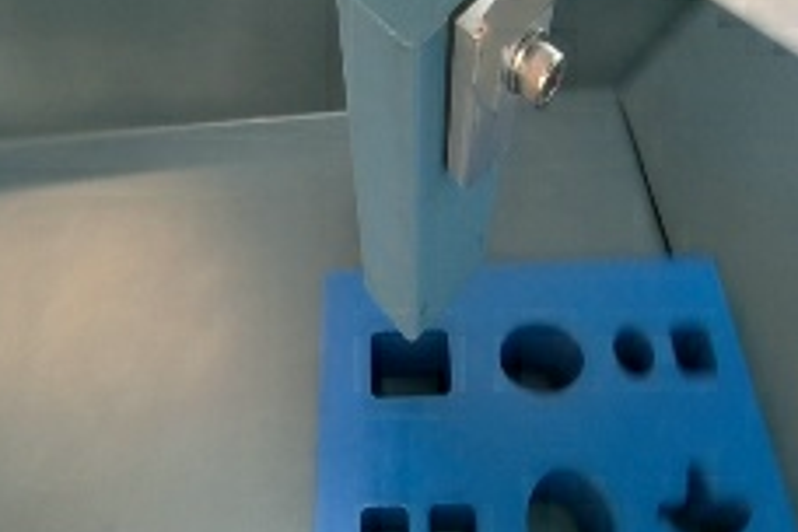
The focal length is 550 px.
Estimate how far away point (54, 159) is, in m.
0.42
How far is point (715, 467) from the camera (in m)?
0.27
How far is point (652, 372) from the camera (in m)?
0.29
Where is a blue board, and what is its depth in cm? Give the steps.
Location: (575, 470)
Opposite edges: (320, 465), (771, 465)
Span in the image = 771 - 320 = 451 px
Actual span ~ 22.6 cm
Distance = focal length * actual span / span in the image = 550 * 22.6 / 451 = 27.6 cm
